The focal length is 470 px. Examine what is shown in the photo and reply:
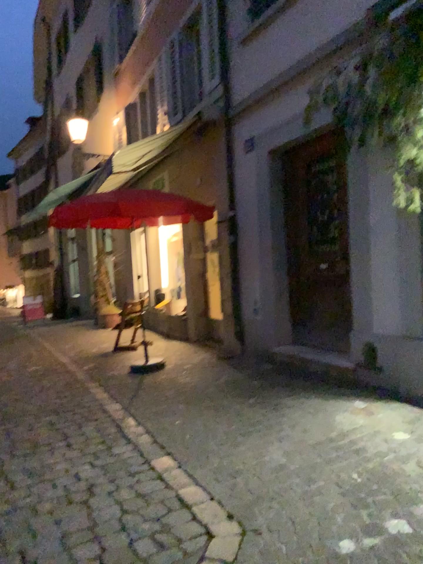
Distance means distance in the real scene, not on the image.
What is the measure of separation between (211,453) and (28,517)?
1.13 metres

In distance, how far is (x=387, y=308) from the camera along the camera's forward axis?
12.6 ft

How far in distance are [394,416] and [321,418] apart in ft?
1.63

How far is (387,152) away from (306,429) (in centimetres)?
222

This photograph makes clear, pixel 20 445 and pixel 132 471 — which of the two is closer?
pixel 132 471

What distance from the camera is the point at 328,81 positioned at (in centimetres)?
402

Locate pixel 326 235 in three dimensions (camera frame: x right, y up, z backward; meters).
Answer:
(1.18, 0.41, -4.78)

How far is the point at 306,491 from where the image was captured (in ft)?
8.07

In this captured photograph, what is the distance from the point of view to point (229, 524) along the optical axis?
224cm

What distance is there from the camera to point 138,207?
4855mm

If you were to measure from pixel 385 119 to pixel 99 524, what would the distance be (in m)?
3.24

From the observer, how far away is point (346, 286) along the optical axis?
4.59 m

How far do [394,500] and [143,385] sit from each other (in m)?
2.88

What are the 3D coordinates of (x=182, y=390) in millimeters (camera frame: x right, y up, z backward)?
(-262, -1081, -4430)

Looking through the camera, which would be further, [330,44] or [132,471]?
[330,44]

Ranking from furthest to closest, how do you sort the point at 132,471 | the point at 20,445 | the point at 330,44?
the point at 330,44 > the point at 20,445 > the point at 132,471

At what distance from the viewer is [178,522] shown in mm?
2291

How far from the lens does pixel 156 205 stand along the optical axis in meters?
4.86

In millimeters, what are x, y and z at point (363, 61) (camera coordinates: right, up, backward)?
(1139, 1594, -3482)

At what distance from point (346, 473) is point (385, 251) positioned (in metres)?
1.89

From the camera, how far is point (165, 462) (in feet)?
9.75

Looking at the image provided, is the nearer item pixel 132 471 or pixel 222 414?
pixel 132 471

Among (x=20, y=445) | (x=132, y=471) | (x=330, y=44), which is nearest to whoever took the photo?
(x=132, y=471)
